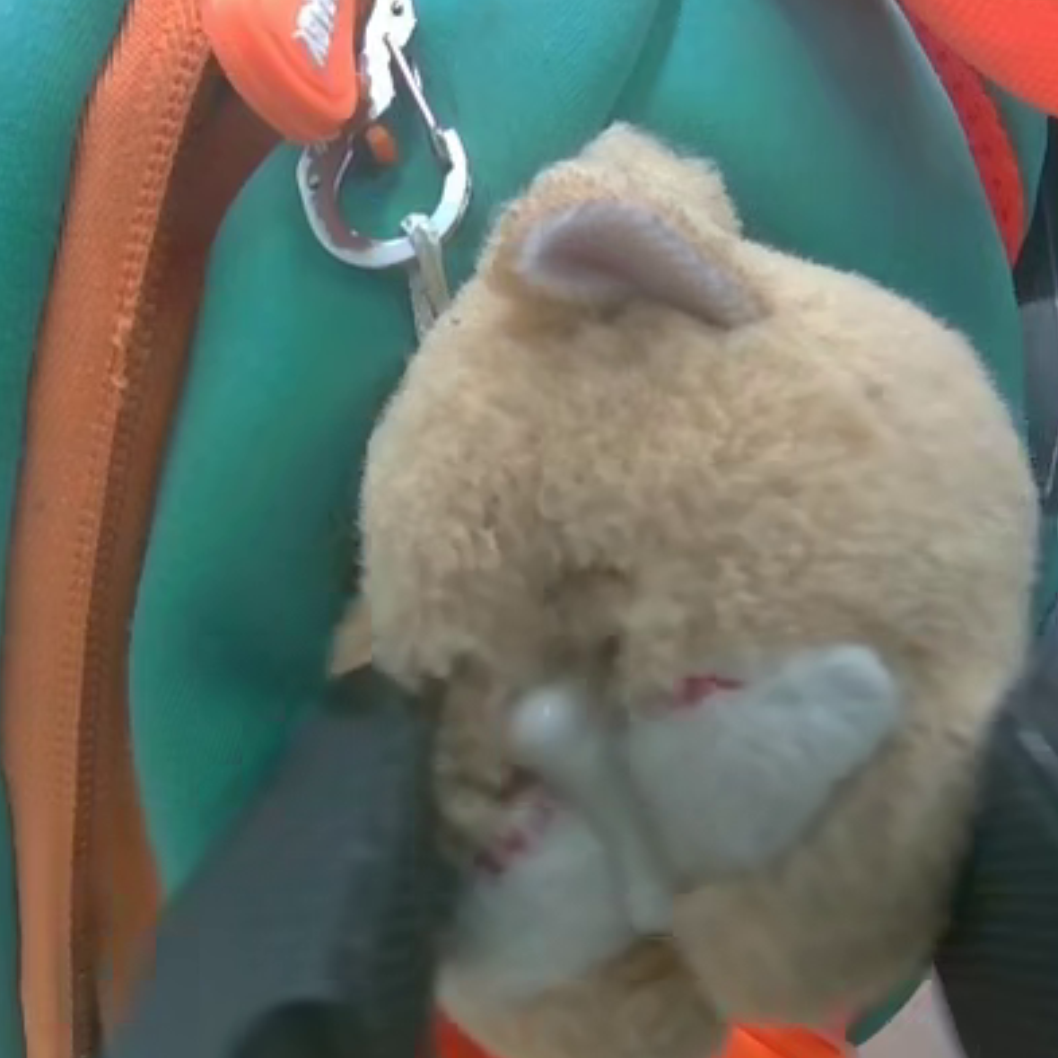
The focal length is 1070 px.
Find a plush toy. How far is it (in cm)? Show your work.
Pixel: (703, 537)
Edges: (362, 535), (988, 735)
Apparent size = sqrt((988 - 362)**2 + (735 - 535)**2) = 657 px
True size ~ 5.0 cm
Distance = focal length * true size / apparent size = 1070 * 5.0 / 657 = 8.1 cm
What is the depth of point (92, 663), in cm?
9.3
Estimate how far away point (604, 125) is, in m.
0.101
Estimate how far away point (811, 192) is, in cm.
11.3
